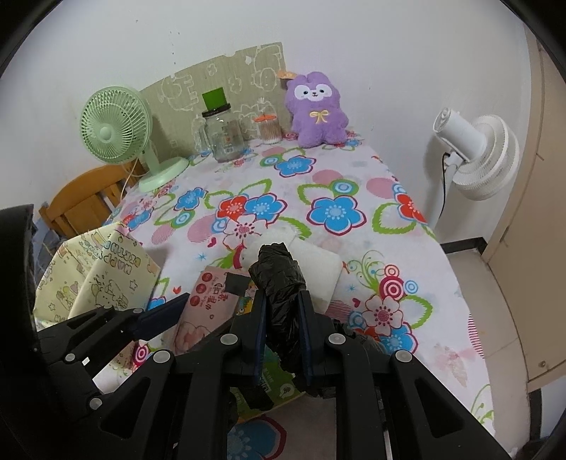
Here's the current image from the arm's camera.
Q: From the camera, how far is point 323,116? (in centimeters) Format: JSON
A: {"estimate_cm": 42.8}
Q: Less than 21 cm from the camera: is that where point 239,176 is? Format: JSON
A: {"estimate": false}
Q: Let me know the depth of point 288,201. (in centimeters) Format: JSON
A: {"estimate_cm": 33.0}
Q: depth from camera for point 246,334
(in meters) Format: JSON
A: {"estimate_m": 0.082}
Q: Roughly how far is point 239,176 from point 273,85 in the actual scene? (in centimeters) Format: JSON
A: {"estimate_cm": 30.4}
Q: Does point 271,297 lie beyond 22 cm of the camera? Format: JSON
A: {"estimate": false}
